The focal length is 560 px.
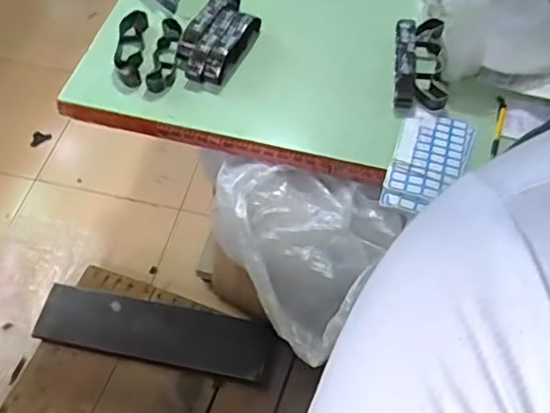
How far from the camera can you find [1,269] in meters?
1.67

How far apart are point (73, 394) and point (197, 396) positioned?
0.997 ft

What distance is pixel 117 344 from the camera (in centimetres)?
144.6

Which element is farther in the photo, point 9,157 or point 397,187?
point 9,157

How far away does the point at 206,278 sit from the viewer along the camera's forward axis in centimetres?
166.7

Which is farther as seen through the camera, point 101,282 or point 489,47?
point 101,282

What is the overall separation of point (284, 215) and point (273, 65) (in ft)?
1.52

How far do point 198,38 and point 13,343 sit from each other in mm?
1036

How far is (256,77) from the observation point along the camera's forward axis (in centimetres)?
131.4

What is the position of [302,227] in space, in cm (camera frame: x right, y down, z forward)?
(4.8, 3.8, 99.9)

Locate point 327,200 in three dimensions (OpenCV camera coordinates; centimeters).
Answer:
(9.4, -1.1, 100.9)

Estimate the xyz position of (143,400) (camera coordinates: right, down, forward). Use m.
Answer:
(-0.320, 0.471, 1.361)

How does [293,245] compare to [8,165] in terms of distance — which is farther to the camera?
[8,165]

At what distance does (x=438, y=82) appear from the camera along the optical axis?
1.08 metres

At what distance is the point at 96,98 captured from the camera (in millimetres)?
1054

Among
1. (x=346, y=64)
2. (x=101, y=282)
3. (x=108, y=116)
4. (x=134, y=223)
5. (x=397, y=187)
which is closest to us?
(x=397, y=187)

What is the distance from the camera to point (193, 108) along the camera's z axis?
1099mm

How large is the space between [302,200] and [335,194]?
0.202ft

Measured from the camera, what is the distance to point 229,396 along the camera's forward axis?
1370 millimetres

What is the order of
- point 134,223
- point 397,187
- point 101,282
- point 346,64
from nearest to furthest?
point 397,187 < point 346,64 < point 101,282 < point 134,223

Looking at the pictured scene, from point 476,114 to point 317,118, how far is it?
0.53 meters

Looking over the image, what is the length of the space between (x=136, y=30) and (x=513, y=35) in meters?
0.74

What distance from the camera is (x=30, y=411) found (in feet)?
4.43
